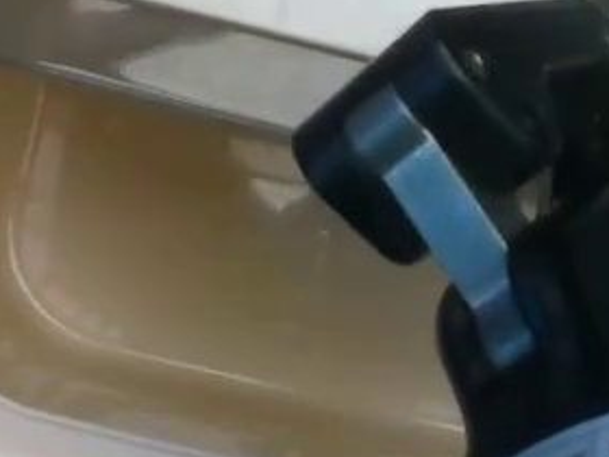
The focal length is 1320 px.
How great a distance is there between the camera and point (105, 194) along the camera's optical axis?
50.6 centimetres

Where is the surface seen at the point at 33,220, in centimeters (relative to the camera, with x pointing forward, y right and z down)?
(50.3, -9.9, -0.3)

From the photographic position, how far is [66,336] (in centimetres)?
50.0

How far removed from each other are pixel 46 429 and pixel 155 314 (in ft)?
0.43

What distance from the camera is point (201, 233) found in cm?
50.7

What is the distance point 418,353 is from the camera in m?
0.51

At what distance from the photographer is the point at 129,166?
0.51 meters

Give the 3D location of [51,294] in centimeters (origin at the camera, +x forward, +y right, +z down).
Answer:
(50.3, -9.3, 2.4)

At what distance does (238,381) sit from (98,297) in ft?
0.20

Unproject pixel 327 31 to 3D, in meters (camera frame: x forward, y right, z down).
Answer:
(0.277, 0.005, -0.041)

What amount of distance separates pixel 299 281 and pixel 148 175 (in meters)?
0.07

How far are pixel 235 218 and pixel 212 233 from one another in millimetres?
11

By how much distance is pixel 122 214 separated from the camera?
0.51m

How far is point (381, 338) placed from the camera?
508mm

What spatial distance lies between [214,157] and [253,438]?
0.12 m

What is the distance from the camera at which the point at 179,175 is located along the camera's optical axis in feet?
1.66

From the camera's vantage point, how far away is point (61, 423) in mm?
378
